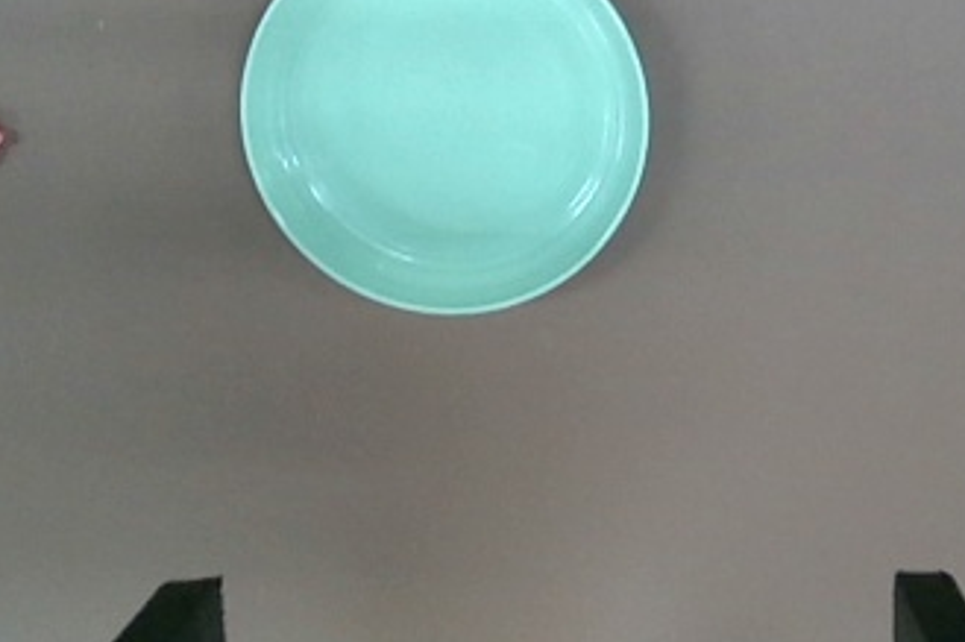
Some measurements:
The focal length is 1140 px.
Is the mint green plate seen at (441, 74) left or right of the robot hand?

Left for the mint green plate seen at (441, 74).

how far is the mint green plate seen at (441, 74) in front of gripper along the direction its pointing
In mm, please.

I'd say 415 millimetres.

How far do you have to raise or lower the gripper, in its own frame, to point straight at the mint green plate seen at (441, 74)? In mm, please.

Move 67 millimetres up.

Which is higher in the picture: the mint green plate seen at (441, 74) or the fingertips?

The mint green plate seen at (441, 74) is higher in the picture.

